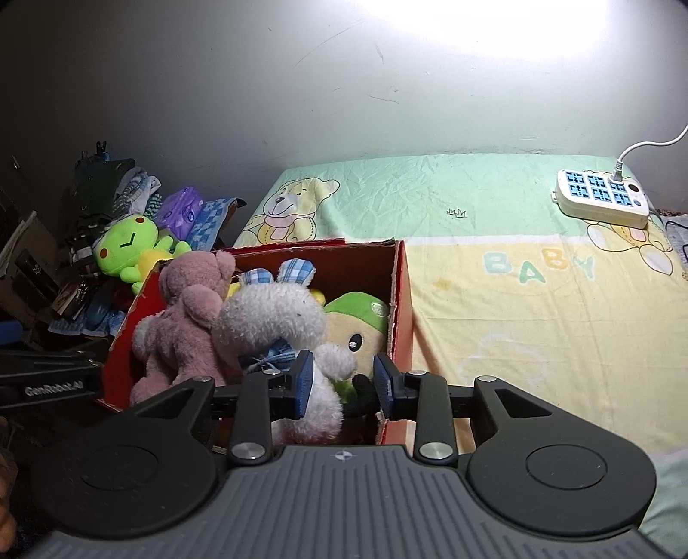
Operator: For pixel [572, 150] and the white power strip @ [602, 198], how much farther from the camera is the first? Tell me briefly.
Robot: 128 millimetres.
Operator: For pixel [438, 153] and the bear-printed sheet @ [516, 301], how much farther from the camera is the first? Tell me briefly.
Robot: 250 millimetres.
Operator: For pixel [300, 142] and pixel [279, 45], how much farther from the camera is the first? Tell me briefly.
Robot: 162 millimetres.
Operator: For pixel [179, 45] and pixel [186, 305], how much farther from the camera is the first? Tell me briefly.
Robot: 257 millimetres.
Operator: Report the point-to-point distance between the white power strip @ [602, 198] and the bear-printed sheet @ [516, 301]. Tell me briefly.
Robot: My estimate is 239 millimetres.
